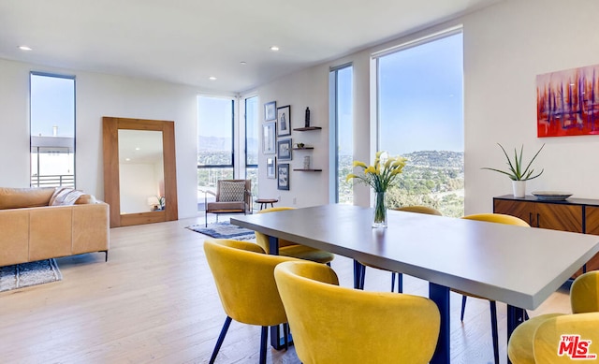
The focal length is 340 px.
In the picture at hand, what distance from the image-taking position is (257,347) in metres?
2.08

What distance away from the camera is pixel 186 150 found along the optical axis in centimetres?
731

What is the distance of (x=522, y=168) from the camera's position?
350cm

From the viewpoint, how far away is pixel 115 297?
289 cm

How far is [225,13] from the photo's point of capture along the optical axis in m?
3.80

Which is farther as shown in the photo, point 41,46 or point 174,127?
point 174,127

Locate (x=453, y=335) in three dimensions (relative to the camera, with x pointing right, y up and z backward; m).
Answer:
(0.99, -0.99, -2.18)

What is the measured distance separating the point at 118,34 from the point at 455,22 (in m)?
4.19

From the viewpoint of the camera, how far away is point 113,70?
6.12 meters

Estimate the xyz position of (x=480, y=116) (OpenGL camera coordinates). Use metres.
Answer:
(2.03, 0.73, -3.79)

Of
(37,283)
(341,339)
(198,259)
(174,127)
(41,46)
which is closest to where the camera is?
(341,339)

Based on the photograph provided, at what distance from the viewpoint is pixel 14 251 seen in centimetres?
338

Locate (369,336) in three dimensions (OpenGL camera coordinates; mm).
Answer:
(203, -449, -983)

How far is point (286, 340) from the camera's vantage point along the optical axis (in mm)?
2127

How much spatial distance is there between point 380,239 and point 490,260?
1.47 feet

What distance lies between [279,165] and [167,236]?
8.22 ft

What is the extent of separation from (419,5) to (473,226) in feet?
9.29

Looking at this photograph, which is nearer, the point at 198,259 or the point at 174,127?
the point at 198,259

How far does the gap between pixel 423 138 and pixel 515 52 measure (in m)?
1.37

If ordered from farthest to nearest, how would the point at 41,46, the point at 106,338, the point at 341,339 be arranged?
the point at 41,46, the point at 106,338, the point at 341,339

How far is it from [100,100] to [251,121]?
3043mm

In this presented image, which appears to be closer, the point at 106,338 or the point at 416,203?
the point at 106,338

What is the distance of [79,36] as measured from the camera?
444cm
